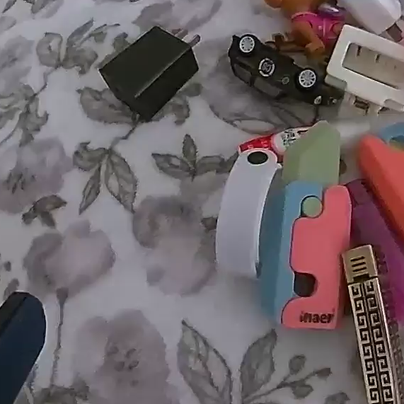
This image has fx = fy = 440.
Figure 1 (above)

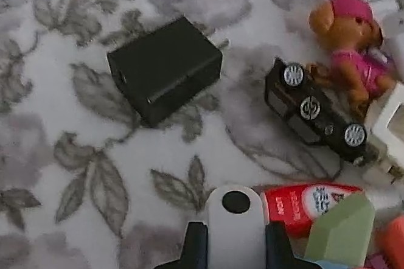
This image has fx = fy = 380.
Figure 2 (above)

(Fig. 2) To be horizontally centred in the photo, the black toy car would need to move left.
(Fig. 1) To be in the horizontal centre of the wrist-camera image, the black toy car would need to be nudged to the left.
